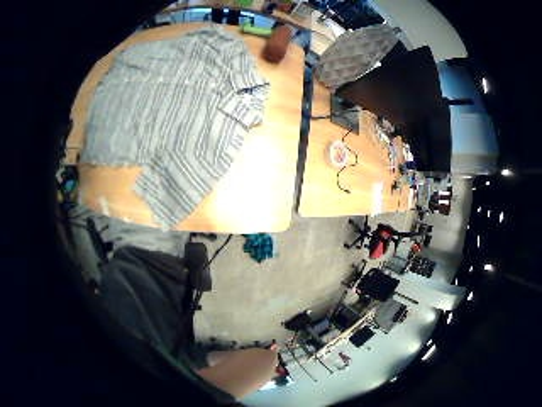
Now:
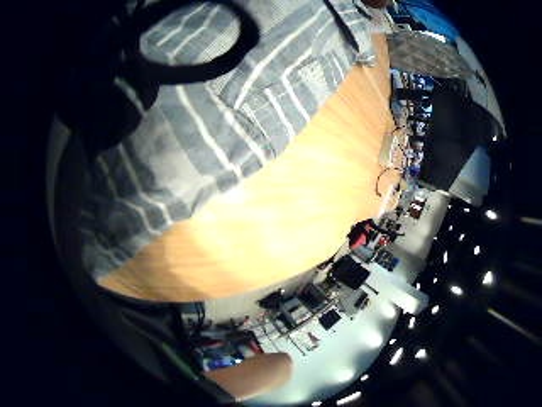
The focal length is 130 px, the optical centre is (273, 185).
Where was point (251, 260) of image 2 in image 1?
[218, 207]
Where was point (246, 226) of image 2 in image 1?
[214, 193]
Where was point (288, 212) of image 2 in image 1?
[228, 190]
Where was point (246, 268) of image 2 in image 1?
[216, 211]
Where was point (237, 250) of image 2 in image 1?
[212, 201]
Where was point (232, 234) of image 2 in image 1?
[210, 195]
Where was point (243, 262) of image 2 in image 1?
[214, 207]
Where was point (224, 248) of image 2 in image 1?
[208, 199]
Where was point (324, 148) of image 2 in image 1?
[238, 168]
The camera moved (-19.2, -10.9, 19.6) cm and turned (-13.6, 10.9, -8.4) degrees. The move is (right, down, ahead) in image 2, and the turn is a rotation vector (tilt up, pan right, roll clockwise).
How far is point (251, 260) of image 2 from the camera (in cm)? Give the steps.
Same point in image 1: (218, 207)
Lens distortion: too large to triangulate
Estimated depth ≈ 10.4 cm
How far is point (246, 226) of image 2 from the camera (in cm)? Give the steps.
Same point in image 1: (214, 193)
Lens distortion: small
With the camera's turn undone = (214, 193) rotated by (13.6, -10.9, 8.4) degrees = (181, 149)
Disparity in y = 149 − 226 = -77 px
Pixels from centre = 149 − 185 = -36 px
Depth = (focal length × move down − pixels from centre × move ahead) / disparity = (130 × (-10.9) − (-36) × 19.6) / (-77) = (-1417 − (-705.6)) / (-77) = -711.4 / (-77) = 9.2 cm
